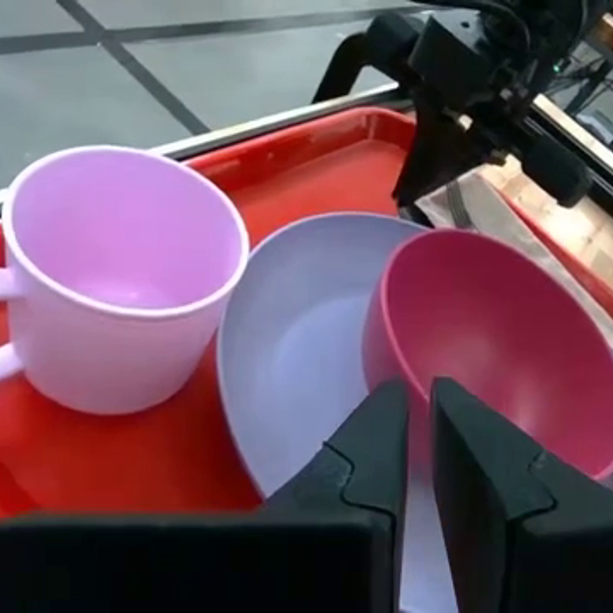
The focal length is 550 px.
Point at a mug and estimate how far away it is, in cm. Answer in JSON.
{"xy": [125, 235], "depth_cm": 25.6}
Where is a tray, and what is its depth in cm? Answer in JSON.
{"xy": [19, 457], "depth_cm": 22.9}
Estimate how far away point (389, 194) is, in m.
0.466
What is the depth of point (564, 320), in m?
0.328
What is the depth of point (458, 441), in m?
0.083
